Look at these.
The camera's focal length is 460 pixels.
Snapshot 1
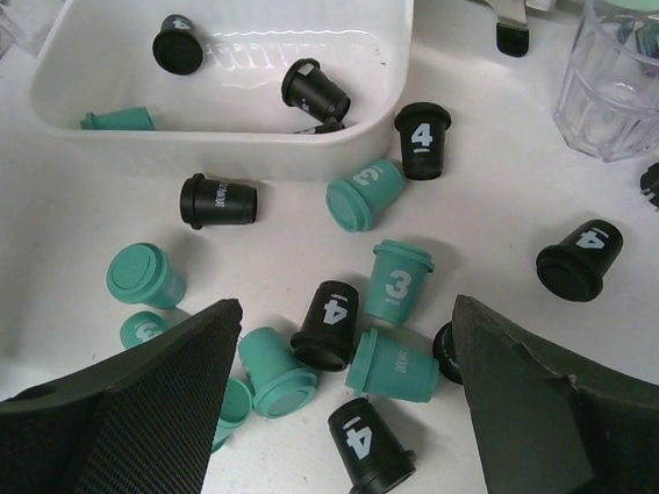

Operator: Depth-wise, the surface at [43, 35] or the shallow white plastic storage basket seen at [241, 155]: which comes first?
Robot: Closer: the shallow white plastic storage basket seen at [241, 155]
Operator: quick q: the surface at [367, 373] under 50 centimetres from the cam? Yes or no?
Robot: Yes.
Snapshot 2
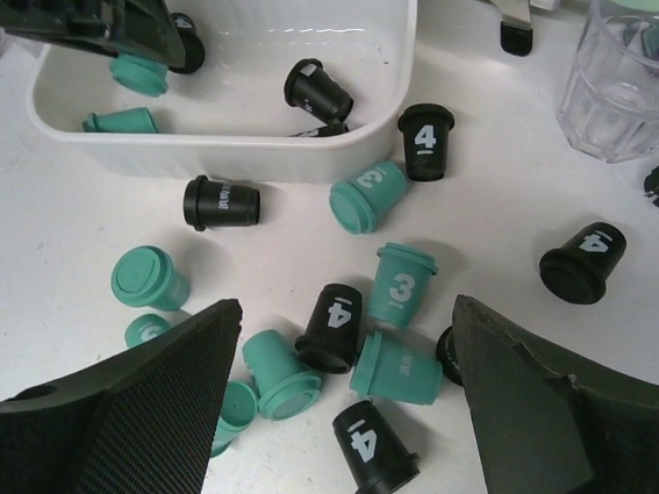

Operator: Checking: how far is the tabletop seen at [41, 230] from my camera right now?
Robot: Estimated at 33.6 centimetres.
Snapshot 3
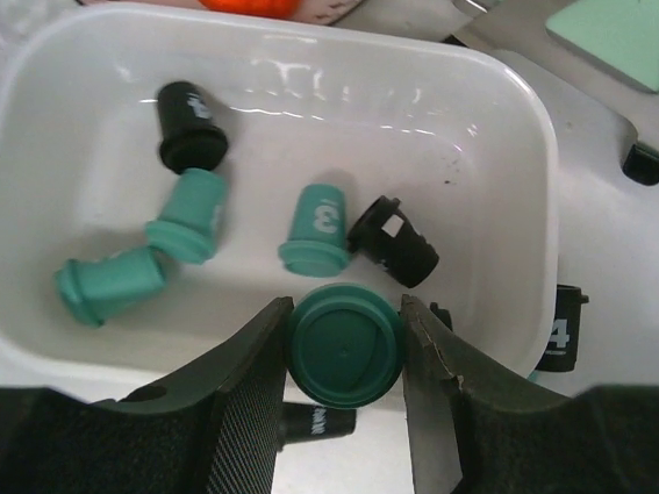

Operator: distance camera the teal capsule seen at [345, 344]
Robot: 12.8 centimetres.
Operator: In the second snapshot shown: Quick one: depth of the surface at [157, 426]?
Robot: Around 8.9 centimetres.
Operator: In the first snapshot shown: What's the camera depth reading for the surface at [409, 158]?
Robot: Roughly 28.8 centimetres.
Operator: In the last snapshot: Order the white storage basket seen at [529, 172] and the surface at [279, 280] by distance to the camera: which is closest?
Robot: The white storage basket seen at [529, 172] is the nearer one.
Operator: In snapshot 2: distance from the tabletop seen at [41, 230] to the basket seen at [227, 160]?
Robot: approx 16.1 centimetres
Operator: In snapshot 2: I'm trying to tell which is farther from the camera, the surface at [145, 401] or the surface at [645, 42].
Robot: the surface at [645, 42]
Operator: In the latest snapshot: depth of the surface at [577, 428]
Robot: The camera is 3.8 centimetres from the surface at [577, 428].
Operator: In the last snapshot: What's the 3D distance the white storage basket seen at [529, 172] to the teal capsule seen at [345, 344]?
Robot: 14.1 centimetres or so.
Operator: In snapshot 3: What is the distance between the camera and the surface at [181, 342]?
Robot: Somewhere near 24.4 centimetres.
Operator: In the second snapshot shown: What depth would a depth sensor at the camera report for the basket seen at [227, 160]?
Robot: Depth: 28.3 centimetres.
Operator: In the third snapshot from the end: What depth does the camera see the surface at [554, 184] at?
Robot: That's 28.7 centimetres.
